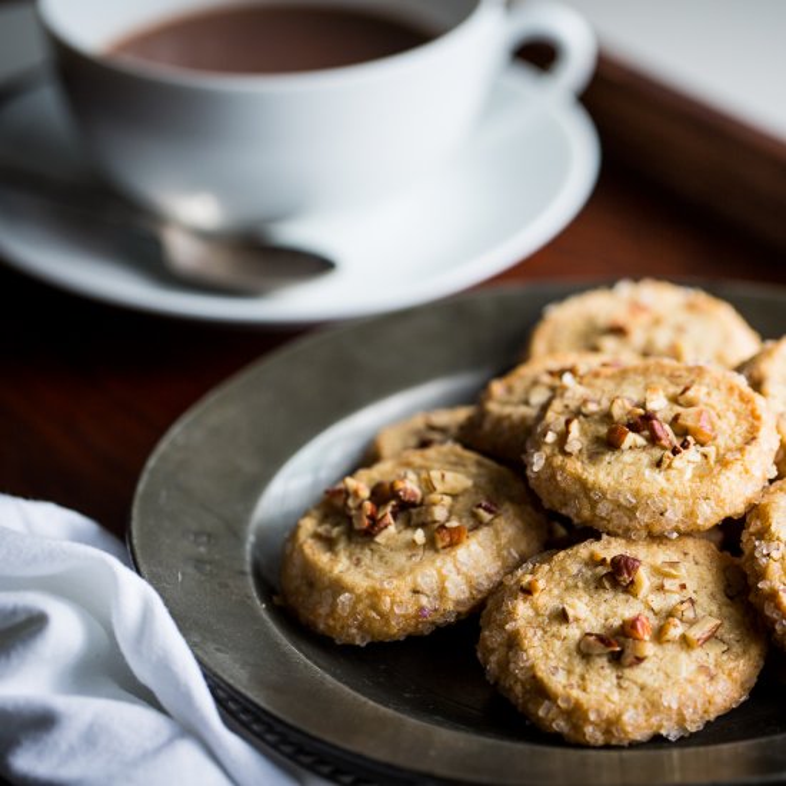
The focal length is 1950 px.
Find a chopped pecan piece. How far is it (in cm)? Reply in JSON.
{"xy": [448, 482], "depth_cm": 37.6}
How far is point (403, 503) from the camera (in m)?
0.374
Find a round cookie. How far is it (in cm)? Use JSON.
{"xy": [623, 640], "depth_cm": 34.5}
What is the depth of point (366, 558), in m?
0.369
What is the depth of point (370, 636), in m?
0.364
